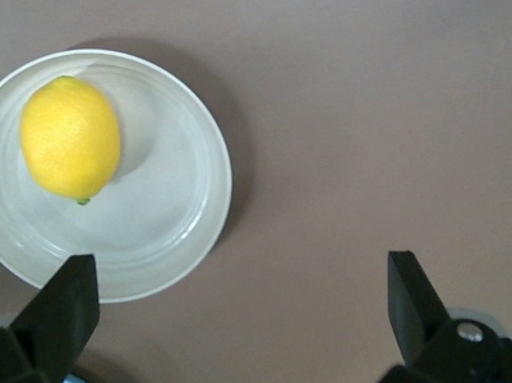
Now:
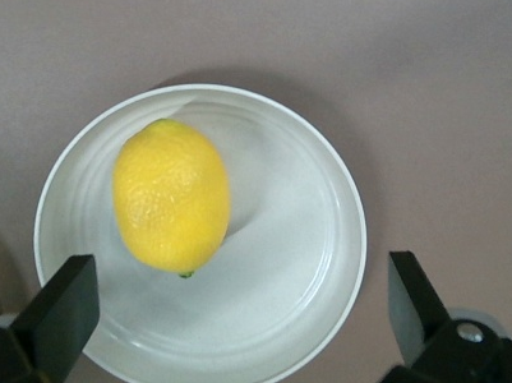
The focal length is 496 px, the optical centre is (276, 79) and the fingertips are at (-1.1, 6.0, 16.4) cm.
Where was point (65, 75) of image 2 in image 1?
out of view
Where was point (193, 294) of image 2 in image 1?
[94, 220]
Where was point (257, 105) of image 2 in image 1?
[148, 70]
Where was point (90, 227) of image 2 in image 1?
[10, 163]
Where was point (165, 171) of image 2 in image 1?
[58, 117]
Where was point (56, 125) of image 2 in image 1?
out of view
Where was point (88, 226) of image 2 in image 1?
[9, 162]
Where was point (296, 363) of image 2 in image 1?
[174, 277]
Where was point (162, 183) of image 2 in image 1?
[55, 126]
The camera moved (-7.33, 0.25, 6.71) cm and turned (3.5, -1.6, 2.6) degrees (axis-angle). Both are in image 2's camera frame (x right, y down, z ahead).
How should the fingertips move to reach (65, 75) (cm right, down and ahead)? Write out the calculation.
Match in image 1: out of view, so can't triangulate
Depth ~ 30.7 cm
Right of the camera = (x - centre x) * depth / focal length = (65 - 276) * 30.7 / 496 = -13.1 cm
Down from the camera = (y - centre y) * depth / focal length = (75 - 79) * 30.7 / 496 = -0.2 cm
From the fingertips = (right, down, depth) - fingertips = (-13.1, -0.2, 30.7) - (-1.1, 6.0, 16.4) = (-12.0, -6.2, 14.3) cm
If I closed now, would that point be between the fingertips? no
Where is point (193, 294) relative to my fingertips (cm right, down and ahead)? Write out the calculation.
Match in image 1: (94, 220)
Lens distortion: small
Without the rotation = (94, 220) rotated by (-3.5, 1.6, -2.6) degrees = (113, 260)
Shift in x = 113 - 193 = -80 px
Pixels from centre = 113 - 276 = -163 px
Depth = (focal length * move right - pixels from centre * move ahead) / shift = (496 * (-7.33) - (-163) * 6.71) / (-80) = (-3635.68 - (-1093.73)) / (-80) = -2541.95 / (-80) = 31.8 cm
Right of the camera = (x - centre x) * depth / focal length = (193 - 276) * 31.8 / 496 = -5.3 cm
Down from the camera = (y - centre y) * depth / focal length = (294 - 79) * 31.8 / 496 = 13.8 cm
From the fingertips = (right, down, depth) - fingertips = (-5.3, 13.8, 31.8) - (-1.1, 6.0, 16.4) = (-4.2, 7.8, 15.4) cm
If I closed now, would that point be between the fingertips? no
